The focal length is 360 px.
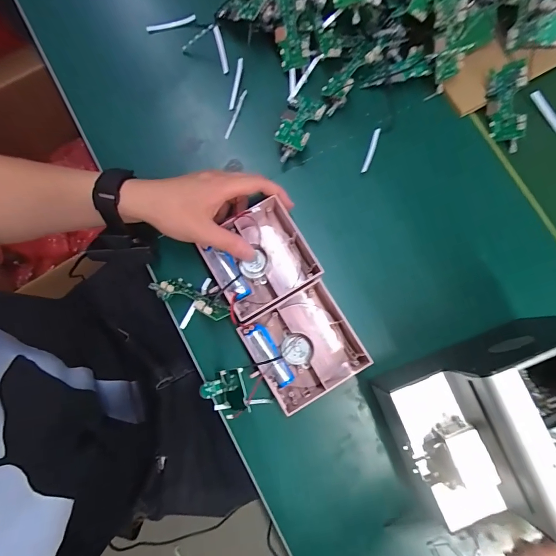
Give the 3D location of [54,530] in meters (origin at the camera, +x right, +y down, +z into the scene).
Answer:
(-0.161, 0.182, 0.262)

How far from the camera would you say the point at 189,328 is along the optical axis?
412 mm

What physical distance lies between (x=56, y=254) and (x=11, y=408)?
2.928ft

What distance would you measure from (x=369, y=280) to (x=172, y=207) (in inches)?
13.75

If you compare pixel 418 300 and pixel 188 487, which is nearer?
pixel 188 487

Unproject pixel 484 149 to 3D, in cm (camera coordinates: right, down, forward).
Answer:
(26.5, -16.5, 46.6)

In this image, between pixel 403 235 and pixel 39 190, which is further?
pixel 403 235

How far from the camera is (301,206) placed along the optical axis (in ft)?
1.718

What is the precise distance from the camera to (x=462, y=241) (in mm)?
537

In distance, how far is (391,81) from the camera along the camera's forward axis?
0.443m

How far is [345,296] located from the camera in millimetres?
606

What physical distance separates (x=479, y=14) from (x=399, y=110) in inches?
5.10

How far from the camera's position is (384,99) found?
0.451 metres

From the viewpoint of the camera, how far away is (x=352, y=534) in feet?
1.340

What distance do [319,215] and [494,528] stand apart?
0.409m

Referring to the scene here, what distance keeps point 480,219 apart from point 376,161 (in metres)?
0.178

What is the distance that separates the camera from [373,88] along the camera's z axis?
0.451 meters

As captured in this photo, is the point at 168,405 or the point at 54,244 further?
the point at 54,244

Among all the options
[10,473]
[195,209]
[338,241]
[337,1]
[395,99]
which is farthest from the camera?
[338,241]

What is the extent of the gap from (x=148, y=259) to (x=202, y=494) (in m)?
0.330

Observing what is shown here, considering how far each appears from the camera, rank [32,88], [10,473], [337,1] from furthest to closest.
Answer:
[32,88], [337,1], [10,473]

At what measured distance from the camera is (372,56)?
427mm

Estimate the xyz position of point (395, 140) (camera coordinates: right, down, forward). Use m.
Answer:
(0.150, -0.175, 0.461)
